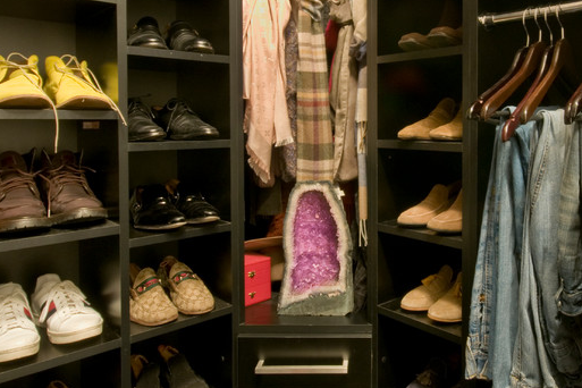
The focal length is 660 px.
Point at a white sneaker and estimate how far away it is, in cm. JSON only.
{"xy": [64, 310], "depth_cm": 134.9}
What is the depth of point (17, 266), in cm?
149.6
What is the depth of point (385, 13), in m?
1.57
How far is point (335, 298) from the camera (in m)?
1.62
